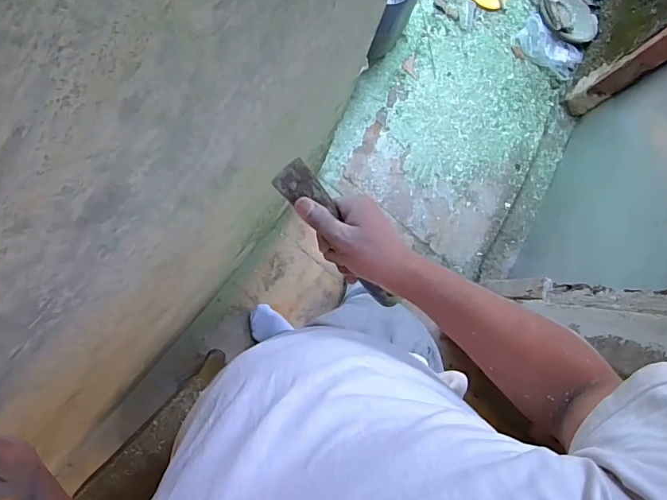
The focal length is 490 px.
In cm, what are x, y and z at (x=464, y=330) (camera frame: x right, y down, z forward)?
(12.1, 7.2, 42.9)

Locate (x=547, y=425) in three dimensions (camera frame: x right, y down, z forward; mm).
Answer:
(198, 154, 386)

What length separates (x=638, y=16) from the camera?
1163 millimetres

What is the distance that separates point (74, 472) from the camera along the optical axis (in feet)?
4.51

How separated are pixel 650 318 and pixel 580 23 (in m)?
1.34

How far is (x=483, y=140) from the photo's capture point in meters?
1.55

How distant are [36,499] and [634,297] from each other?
880 millimetres

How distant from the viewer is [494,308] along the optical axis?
420mm

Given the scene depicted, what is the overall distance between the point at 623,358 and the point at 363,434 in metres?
0.58

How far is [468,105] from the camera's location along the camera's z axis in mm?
1550

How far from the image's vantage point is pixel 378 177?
1.50 meters

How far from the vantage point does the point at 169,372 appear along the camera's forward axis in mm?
1428

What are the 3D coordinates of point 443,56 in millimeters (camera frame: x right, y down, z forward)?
(402, -644, 1558)

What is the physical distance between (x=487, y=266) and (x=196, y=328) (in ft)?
3.03

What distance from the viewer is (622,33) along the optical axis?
125.3 cm

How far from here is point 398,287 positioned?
0.46m
